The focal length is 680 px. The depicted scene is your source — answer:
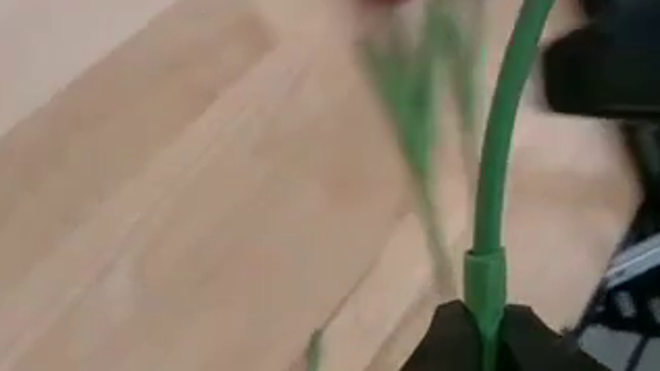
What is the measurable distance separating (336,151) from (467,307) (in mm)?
312

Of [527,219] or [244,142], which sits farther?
[527,219]

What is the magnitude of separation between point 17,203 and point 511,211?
36.4cm

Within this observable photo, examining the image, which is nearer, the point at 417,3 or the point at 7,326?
the point at 7,326

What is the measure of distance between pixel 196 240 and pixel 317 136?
3.74 inches

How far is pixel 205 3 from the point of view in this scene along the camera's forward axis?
34.8 cm

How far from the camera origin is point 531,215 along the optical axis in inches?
21.90

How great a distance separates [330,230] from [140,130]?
0.416 feet

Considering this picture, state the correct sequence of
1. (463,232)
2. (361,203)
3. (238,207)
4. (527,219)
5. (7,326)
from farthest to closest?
(527,219) → (463,232) → (361,203) → (238,207) → (7,326)

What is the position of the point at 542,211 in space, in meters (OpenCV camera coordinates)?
(0.184, 0.022, 0.566)

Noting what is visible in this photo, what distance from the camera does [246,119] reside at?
36.6cm

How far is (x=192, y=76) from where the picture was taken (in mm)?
345

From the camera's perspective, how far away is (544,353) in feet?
0.27

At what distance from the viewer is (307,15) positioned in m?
0.39

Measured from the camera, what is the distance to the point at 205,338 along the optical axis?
35.3 centimetres

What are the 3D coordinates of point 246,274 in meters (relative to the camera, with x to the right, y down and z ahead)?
(-0.043, 0.048, 0.368)

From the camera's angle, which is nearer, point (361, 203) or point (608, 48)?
point (608, 48)

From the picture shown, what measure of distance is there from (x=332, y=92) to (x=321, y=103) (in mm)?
10

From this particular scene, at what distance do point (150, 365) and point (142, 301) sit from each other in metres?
0.03

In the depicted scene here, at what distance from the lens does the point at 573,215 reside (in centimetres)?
60.2

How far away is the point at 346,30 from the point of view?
410mm

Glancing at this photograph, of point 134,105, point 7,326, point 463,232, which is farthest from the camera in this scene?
point 463,232

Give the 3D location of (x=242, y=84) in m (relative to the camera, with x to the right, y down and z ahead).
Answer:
(-0.044, -0.052, 0.364)
